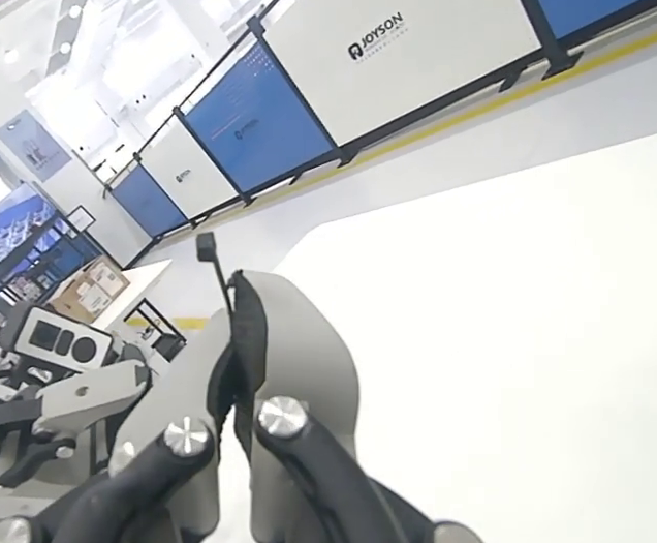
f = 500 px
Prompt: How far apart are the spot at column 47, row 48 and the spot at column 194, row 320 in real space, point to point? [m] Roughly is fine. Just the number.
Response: 4.7

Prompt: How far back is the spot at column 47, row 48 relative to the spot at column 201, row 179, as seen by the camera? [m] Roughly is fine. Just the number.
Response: 1.1

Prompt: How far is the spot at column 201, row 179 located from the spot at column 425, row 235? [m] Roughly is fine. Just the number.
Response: 4.0

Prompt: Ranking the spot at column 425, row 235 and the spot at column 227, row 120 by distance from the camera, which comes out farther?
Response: spot at column 227, row 120

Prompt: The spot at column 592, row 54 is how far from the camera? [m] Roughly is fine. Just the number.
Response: 2.3

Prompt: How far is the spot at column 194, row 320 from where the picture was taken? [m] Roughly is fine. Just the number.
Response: 2.7

